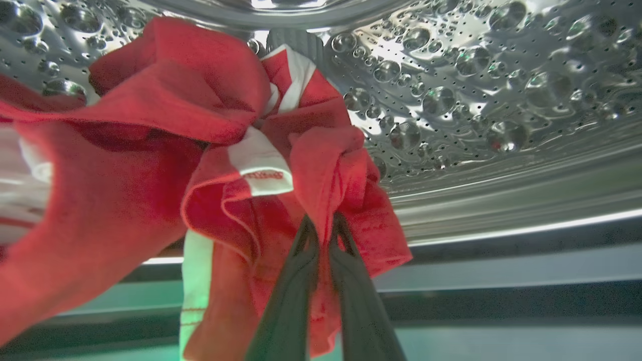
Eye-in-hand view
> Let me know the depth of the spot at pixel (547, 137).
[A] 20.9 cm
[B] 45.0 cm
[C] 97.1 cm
[A] 20.9 cm
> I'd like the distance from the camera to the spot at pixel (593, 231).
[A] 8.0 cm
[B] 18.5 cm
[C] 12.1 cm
[B] 18.5 cm
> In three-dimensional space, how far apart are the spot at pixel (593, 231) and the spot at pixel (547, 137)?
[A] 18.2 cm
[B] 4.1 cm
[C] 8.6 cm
[C] 8.6 cm
